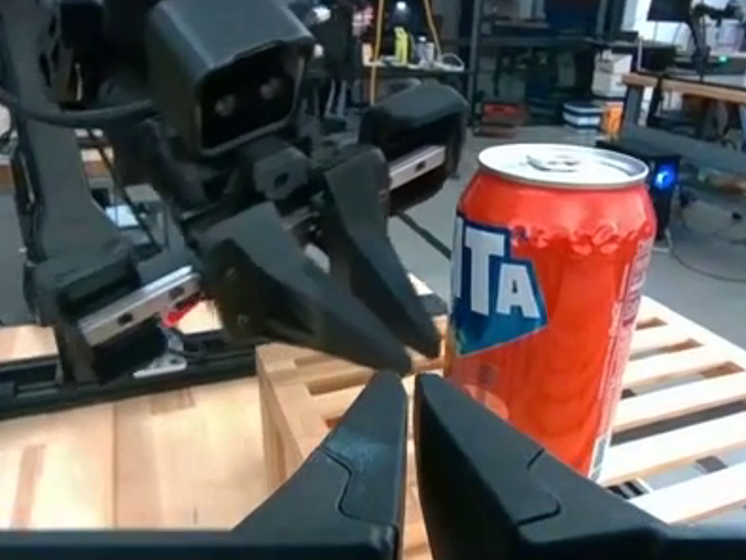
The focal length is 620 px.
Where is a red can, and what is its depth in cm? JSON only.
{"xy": [557, 218], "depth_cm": 17.9}
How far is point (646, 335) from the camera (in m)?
0.351
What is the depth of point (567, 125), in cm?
554.9
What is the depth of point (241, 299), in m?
0.224
